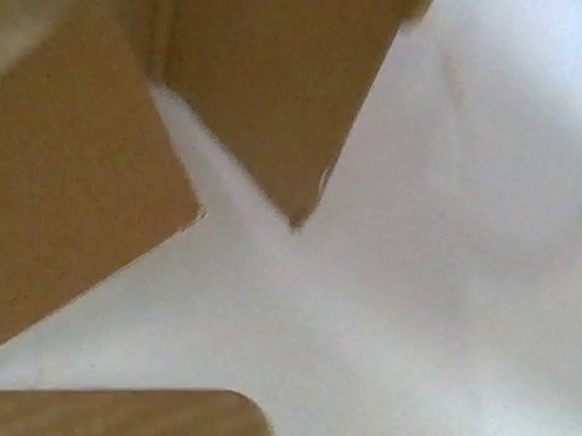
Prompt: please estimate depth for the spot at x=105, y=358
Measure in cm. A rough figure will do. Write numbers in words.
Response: Thirteen centimetres.

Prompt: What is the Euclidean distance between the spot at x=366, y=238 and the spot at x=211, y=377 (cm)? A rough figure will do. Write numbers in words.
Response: Five centimetres.

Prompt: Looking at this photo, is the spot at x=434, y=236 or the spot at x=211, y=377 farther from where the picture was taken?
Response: The spot at x=434, y=236.

